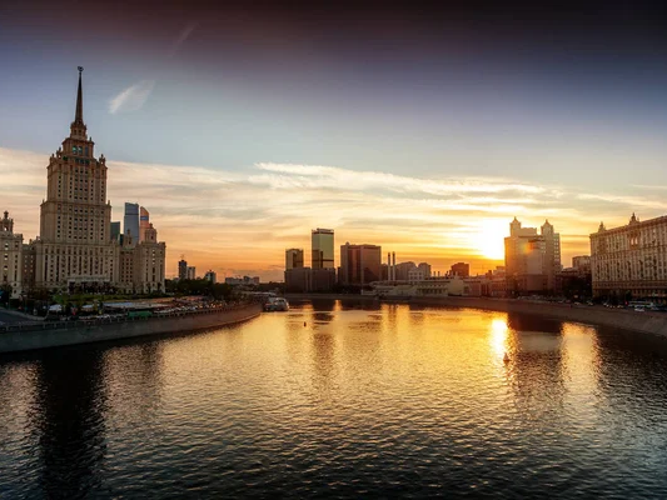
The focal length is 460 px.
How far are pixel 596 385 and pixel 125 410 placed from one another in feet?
166

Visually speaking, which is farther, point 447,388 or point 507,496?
point 447,388

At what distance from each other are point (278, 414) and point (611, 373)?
43990 mm

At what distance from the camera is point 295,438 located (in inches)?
1433

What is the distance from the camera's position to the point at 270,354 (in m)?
76.7

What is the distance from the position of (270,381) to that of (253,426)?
56.7 feet

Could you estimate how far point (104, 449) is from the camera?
1323 inches

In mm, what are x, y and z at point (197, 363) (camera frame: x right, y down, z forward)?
(-20116, 16741, 67703)

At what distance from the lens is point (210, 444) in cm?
3478

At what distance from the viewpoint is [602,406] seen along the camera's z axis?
45141 millimetres

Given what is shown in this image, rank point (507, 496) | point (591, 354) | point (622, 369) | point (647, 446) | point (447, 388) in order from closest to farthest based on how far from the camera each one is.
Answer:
point (507, 496) → point (647, 446) → point (447, 388) → point (622, 369) → point (591, 354)

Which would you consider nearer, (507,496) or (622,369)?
(507,496)

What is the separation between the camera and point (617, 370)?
202 ft

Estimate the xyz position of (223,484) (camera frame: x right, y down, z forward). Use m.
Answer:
(-6.79, 14.45, 28.33)

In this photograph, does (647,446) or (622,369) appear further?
(622,369)

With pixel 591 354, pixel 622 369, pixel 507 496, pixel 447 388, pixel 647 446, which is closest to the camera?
pixel 507 496

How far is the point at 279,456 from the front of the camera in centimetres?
3271

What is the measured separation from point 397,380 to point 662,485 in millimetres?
30219

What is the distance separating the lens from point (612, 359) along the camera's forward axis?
229 feet

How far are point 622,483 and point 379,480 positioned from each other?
48.6 ft

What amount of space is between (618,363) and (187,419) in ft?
194

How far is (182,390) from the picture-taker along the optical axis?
5109 centimetres

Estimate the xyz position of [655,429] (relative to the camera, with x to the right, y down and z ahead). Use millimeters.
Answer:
(26082, 14632, 38656)
